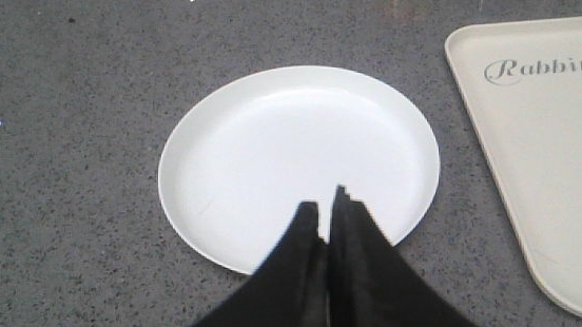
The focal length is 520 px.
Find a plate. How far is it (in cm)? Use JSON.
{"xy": [273, 140], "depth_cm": 38.0}
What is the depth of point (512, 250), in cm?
30.8
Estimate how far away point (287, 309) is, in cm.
7.4
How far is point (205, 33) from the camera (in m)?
0.484
